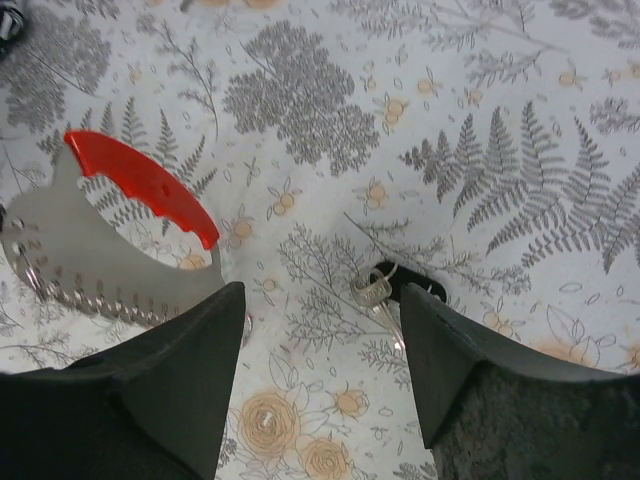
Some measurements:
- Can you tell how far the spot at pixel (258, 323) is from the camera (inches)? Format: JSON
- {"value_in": 10.1}
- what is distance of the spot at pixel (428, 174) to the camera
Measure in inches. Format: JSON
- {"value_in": 9.9}
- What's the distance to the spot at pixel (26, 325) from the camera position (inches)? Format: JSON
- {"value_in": 11.3}
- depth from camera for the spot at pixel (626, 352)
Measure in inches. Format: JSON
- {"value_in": 8.6}
